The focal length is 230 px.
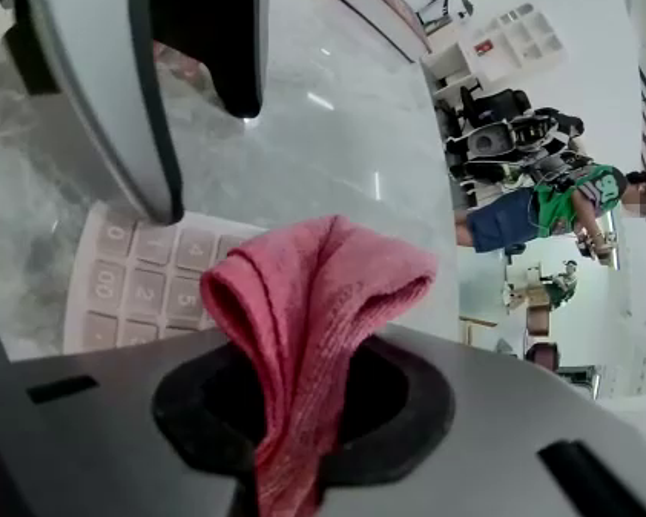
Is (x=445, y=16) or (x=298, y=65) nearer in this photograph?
(x=298, y=65)

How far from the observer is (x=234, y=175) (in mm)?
129

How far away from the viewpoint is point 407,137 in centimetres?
27.7

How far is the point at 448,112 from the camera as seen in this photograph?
2545 millimetres

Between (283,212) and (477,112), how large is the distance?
347.8 cm

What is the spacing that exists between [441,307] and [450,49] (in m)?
3.770

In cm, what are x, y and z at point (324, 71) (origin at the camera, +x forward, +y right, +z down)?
(17.9, 0.3, -18.3)

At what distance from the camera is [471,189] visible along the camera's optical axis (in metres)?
2.724

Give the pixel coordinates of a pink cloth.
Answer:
[315, 310]

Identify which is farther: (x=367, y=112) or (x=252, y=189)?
(x=367, y=112)

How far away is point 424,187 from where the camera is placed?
295mm

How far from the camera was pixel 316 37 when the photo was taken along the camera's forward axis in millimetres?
173

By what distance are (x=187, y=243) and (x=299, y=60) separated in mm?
189

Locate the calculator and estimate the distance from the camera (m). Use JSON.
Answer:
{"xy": [137, 276], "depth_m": 0.088}

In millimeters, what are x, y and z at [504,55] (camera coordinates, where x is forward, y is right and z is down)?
(1831, 2514, -2487)

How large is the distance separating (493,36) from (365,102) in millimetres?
3966

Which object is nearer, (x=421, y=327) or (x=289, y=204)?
(x=289, y=204)

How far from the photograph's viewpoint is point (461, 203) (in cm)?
254.9

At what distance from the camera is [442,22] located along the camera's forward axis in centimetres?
201.2
